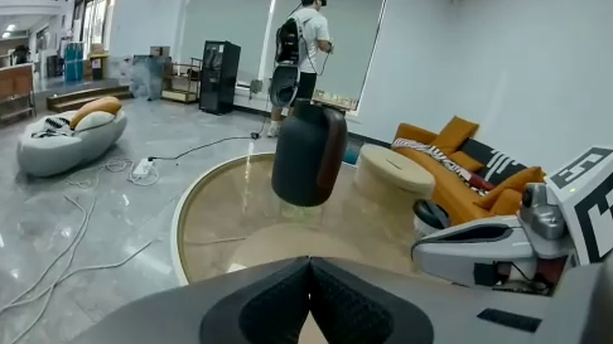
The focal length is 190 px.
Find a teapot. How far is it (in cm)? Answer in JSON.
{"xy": [308, 154], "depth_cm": 31.4}
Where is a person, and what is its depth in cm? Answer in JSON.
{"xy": [304, 51], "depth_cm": 171.9}
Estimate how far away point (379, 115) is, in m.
2.912
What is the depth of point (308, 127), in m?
0.310
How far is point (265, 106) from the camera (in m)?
3.080
